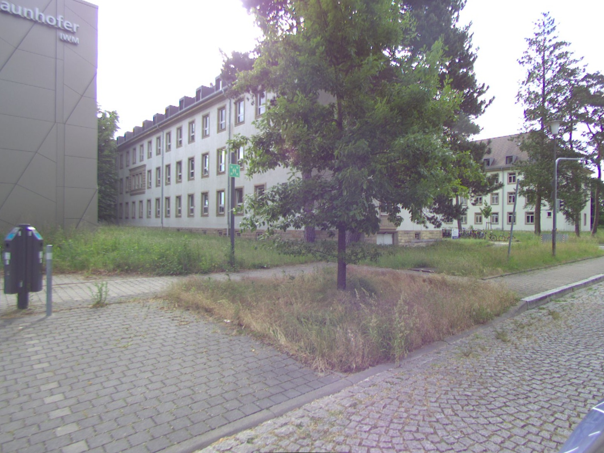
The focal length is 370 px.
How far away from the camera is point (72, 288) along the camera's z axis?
7.96 metres

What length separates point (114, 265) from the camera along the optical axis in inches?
403

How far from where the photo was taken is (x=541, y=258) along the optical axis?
14.0 metres

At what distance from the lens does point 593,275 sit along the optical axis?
10787 mm

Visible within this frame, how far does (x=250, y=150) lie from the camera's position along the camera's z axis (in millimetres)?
7841

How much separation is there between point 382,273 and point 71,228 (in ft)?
34.6

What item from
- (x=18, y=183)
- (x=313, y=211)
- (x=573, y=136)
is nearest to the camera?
(x=313, y=211)

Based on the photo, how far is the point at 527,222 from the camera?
6521cm

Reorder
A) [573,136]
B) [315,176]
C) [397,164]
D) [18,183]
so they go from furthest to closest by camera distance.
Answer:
[573,136]
[18,183]
[397,164]
[315,176]

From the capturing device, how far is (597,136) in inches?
1511

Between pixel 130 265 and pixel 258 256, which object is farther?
pixel 258 256

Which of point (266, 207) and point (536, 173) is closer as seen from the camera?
point (266, 207)

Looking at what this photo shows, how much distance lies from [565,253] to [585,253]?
1995 mm

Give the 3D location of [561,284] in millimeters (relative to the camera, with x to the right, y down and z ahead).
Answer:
(6303, 1350, 9103)

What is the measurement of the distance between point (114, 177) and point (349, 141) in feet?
162

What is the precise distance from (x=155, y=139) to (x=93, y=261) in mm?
36728

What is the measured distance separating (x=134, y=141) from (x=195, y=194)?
19.5 metres

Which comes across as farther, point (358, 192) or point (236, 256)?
point (236, 256)

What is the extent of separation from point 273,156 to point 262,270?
437cm

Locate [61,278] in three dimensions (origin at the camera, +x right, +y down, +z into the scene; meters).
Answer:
(-5.81, 1.20, 9.07)

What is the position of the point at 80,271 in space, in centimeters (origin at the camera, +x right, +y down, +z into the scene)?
(-581, 114, 987)

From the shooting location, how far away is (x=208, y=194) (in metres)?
33.4

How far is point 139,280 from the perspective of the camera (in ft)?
29.9
